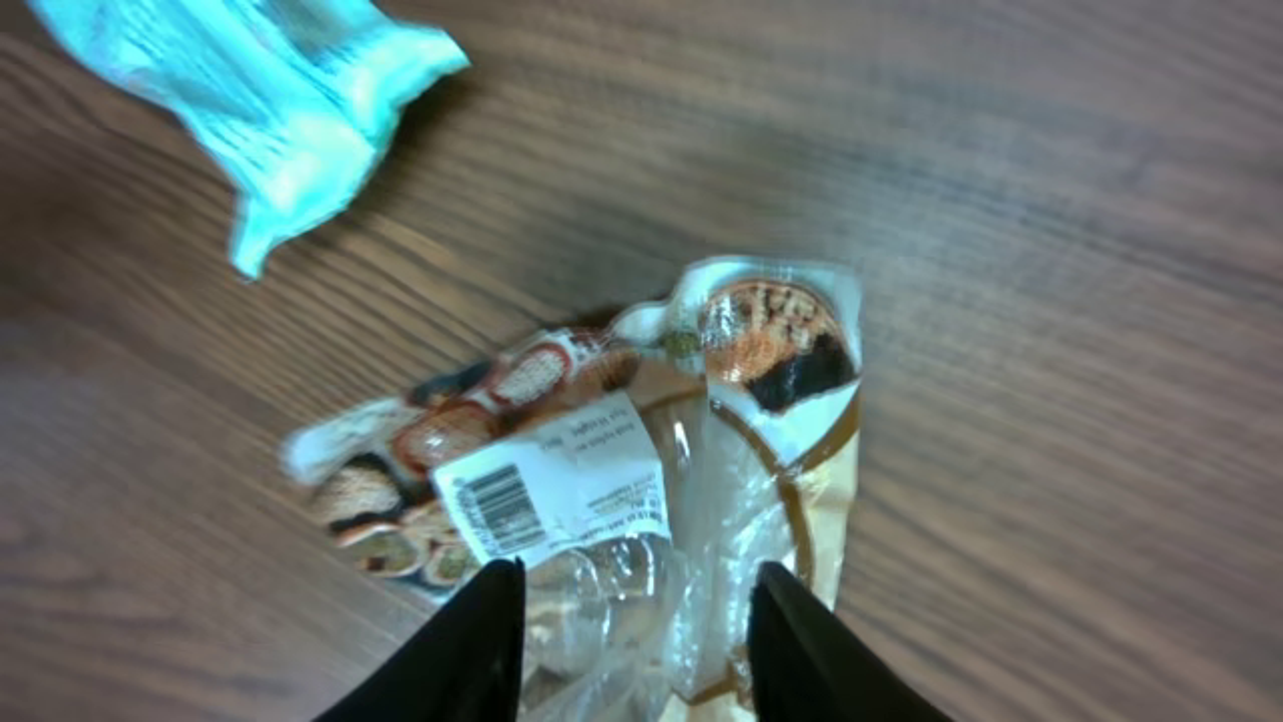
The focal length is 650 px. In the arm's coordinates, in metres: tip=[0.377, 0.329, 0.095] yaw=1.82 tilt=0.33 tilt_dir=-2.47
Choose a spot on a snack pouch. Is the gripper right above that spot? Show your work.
Snack pouch: at (746, 362)
Going straight down, the gripper lands at: (673, 468)
Gap right in the picture ≈ 0.018 m
Gap up in the picture ≈ 0.025 m
Picture right, in the arm's axes = (cos(yaw), sin(yaw)) = (cos(1.82), sin(1.82)) = (-0.247, 0.969)
Picture up, in the arm's axes = (-sin(yaw), cos(yaw)) = (-0.969, -0.247)
Move = gap right × picture right + gap up × picture up = 0.018 × (-0.247, 0.969) + 0.025 × (-0.969, -0.247) = (-0.029, 0.011) m
New position = tip + move = (0.377, 0.329) + (-0.029, 0.011) = (0.348, 0.340) m
Distance to move = √((-0.029)² + 0.011²) = 0.031 m
Lined up (within 0.02 m)? 0.031 ≥ 0.02, so no
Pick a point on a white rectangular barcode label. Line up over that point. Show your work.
White rectangular barcode label: at (552, 498)
Going straight down, the gripper lands at: (673, 468)
Gap right in the picture ≈ -0.027 m
Gap up in the picture ≈ -0.004 m
Picture right, in the arm's axes = (cos(yaw), sin(yaw)) = (cos(1.82), sin(1.82)) = (-0.247, 0.969)
Picture up, in the arm's axes = (-sin(yaw), cos(yaw)) = (-0.969, -0.247)
Move = gap right × picture right + gap up × picture up = -0.027 × (-0.247, 0.969) + (-0.004) × (-0.969, -0.247) = (0.011, -0.025) m
New position = tip + move = (0.377, 0.329) + (0.011, -0.025) = (0.388, 0.304) m
Distance to move = √(0.011² + (-0.025)²) = 0.027 m
Already lined up (within 0.02 m)? 0.027 ≥ 0.02, so no
